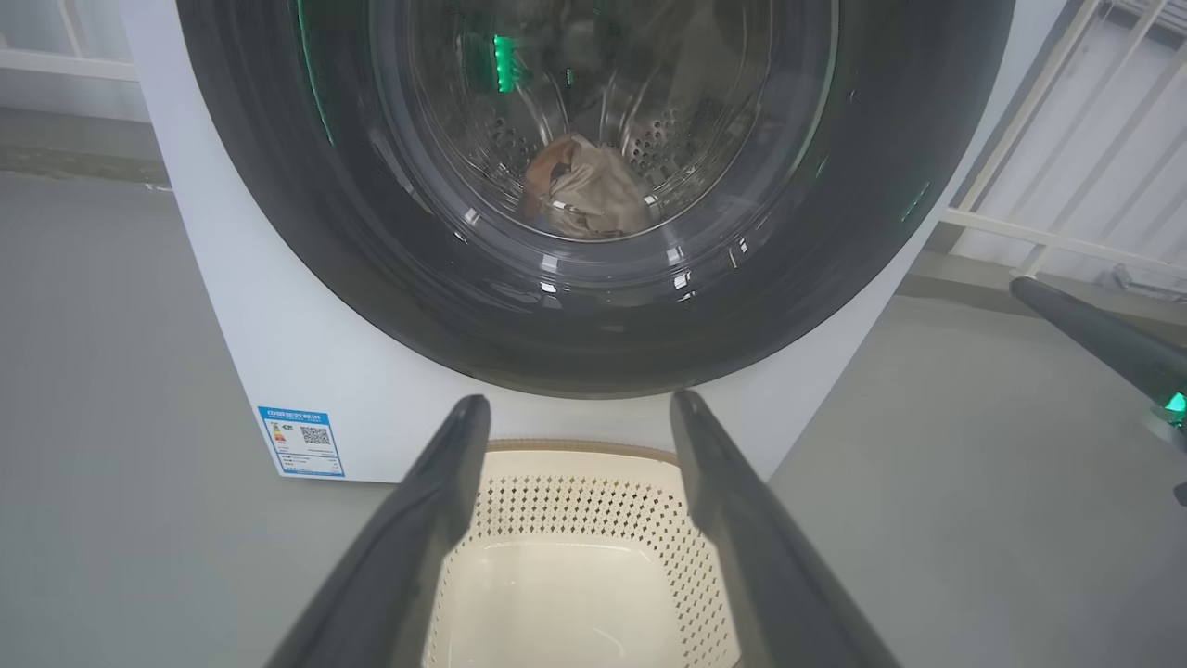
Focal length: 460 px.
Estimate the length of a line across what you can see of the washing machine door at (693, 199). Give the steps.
Real span ≈ 43.9 cm
Edges: (255, 199), (938, 199)
Span in pixels = 938 − 255 = 683 px
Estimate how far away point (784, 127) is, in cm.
32.0
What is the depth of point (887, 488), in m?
0.640
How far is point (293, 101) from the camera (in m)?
0.257
